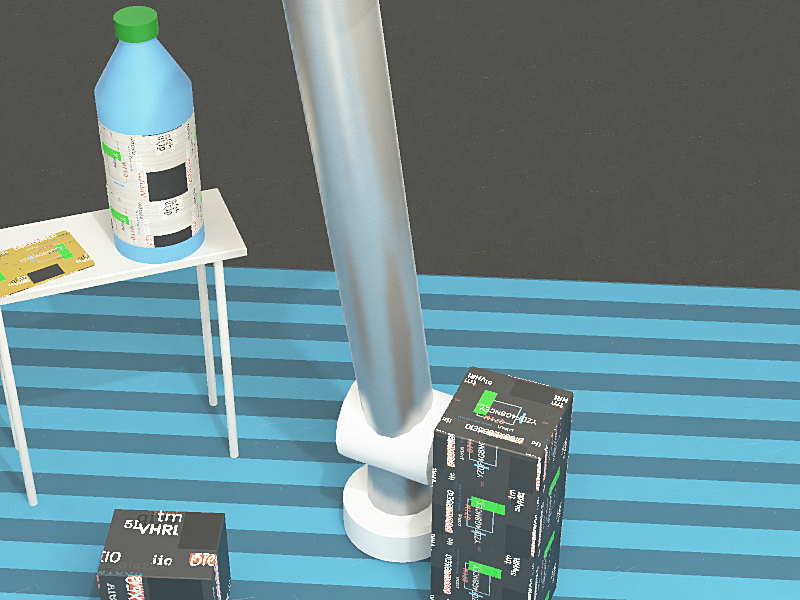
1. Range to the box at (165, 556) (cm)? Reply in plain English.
The depth is 113.7 cm.
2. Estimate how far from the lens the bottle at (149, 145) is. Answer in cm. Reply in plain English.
It's about 112.3 cm away.
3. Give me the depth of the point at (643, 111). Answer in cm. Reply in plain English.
About 350.9 cm from the camera.
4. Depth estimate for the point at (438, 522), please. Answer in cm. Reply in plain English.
Approximately 111.6 cm.
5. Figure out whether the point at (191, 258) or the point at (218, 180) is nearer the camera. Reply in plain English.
Closer: the point at (191, 258)
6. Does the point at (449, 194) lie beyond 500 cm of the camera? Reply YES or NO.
NO.
